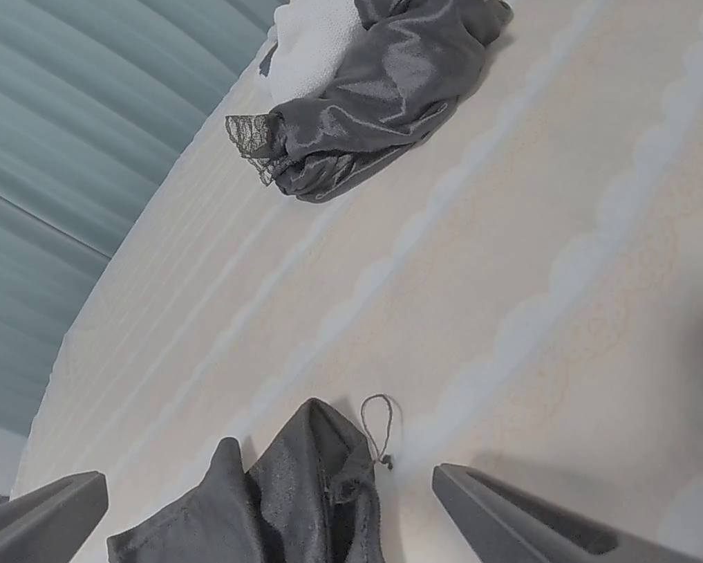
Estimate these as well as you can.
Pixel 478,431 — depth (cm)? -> 11.5 cm
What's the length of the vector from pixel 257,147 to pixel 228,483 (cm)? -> 23.4 cm
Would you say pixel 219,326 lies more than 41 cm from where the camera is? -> no
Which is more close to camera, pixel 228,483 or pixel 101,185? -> pixel 228,483
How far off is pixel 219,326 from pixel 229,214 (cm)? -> 16.7 cm
